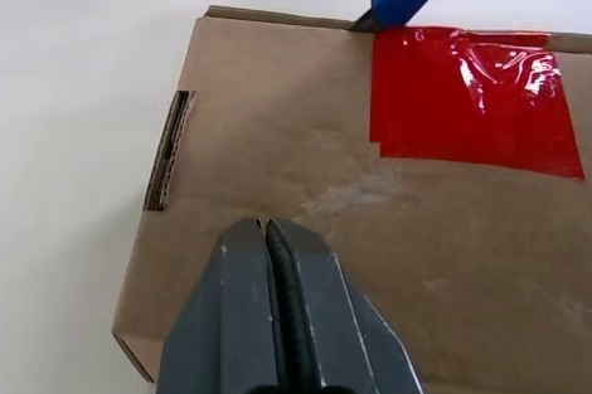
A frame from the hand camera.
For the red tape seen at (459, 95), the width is 0.045 metres.
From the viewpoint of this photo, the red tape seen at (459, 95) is 0.118 metres away.
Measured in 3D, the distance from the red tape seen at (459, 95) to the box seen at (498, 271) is 0.046 metres.
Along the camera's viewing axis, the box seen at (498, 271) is 0.095 metres out.
